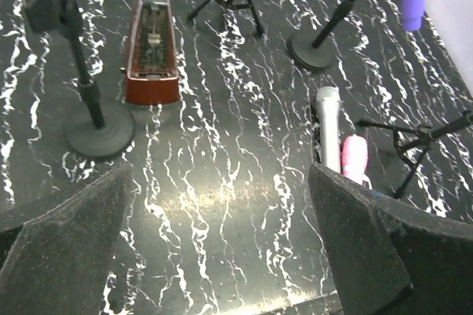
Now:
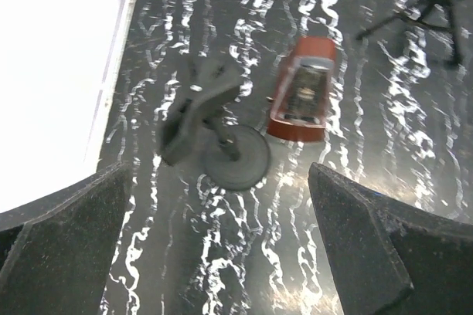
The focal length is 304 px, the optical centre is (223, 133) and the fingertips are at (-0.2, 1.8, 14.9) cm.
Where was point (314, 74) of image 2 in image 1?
[156, 11]
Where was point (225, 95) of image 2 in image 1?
out of view
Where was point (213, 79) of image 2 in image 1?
out of view
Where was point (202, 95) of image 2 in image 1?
out of view
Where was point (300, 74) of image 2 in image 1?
[144, 13]
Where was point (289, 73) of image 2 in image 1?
[136, 19]
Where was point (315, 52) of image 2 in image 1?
out of view
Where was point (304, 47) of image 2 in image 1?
out of view
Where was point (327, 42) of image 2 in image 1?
out of view
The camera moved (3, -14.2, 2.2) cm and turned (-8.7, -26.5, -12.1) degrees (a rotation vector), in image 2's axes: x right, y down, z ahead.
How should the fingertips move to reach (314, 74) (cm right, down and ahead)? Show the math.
In image 1: (156, 11)
Lens distortion: small
Without the rotation = (156, 11) rotated by (8.7, 26.5, 12.1) degrees = (335, -48)
Shift in y = -48 - 74 = -122 px
Pixels from centre = -48 - 133 = -181 px
Depth = (focal length * move down - pixels from centre * move ahead) / shift = (304 * (-14.2) - (-181) * 2.2) / (-122) = (-4316.8 - (-398.2)) / (-122) = -3918.6 / (-122) = 32.1 cm
Right of the camera = (x - centre x) * depth / focal length = (314 - 223) * 32.1 / 304 = 9.6 cm
Down from the camera = (y - centre y) * depth / focal length = (74 - 133) * 32.1 / 304 = -6.2 cm
From the fingertips = (right, down, depth) - fingertips = (9.6, -6.2, 32.1) - (-0.2, 1.8, 14.9) = (9.8, -8.0, 17.2) cm
Between the fingers? no
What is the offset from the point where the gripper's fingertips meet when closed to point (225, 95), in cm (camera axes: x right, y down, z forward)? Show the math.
In image 1: out of view, so can't triangulate
Depth ≈ 20.5 cm
Right of the camera = (x - centre x) * depth / focal length = (225 - 223) * 20.5 / 304 = 0.1 cm
Down from the camera = (y - centre y) * depth / focal length = (95 - 133) * 20.5 / 304 = -2.6 cm
From the fingertips = (right, down, depth) - fingertips = (0.1, -2.6, 20.5) - (-0.2, 1.8, 14.9) = (0.3, -4.4, 5.6) cm
Between the fingers? no
